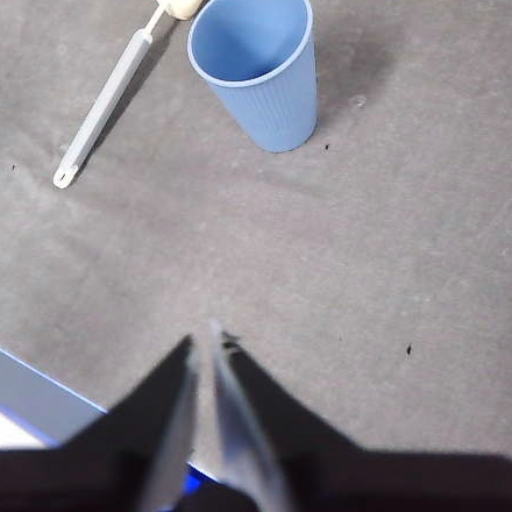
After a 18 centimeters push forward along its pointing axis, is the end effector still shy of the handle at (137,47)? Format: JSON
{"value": true}

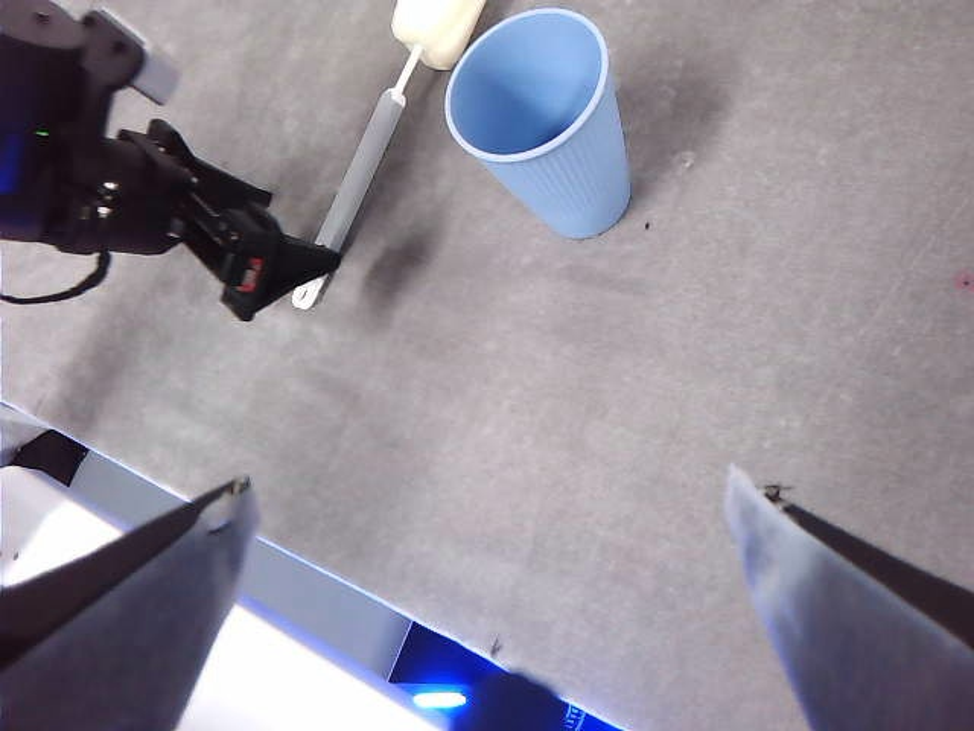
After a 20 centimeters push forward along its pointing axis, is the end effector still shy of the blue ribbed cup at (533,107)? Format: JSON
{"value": true}

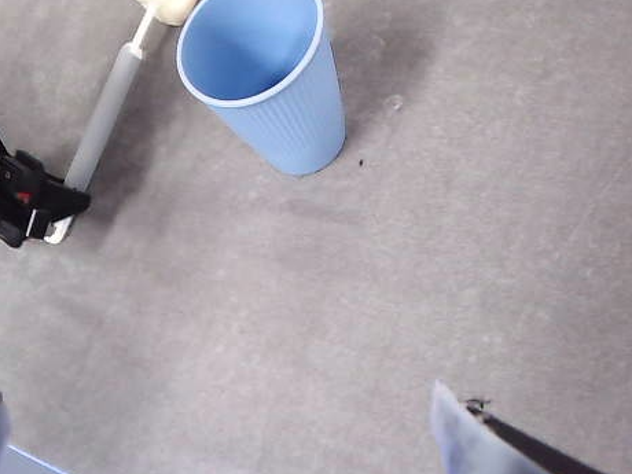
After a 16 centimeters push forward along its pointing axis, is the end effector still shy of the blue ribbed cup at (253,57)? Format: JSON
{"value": true}

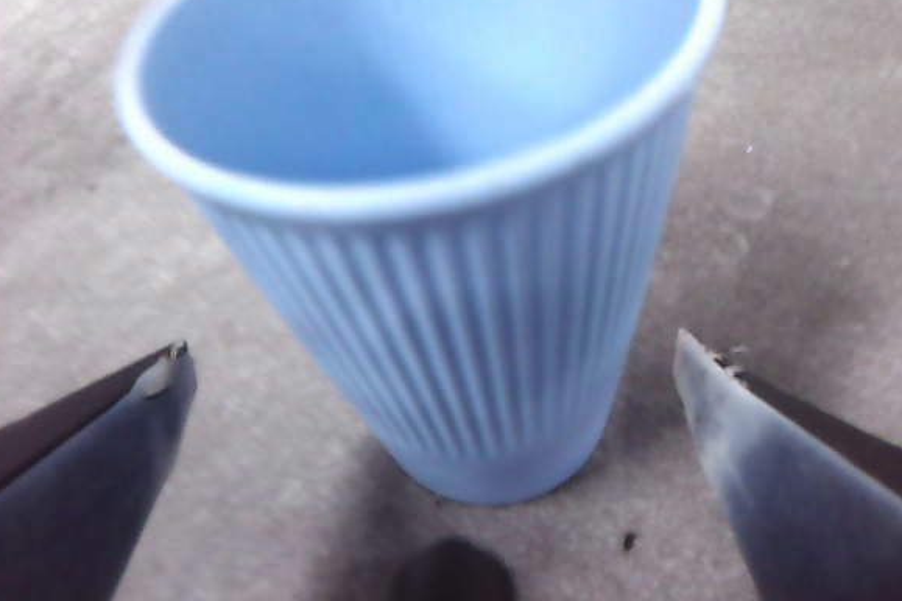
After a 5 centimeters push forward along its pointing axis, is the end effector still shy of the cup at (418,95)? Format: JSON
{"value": false}

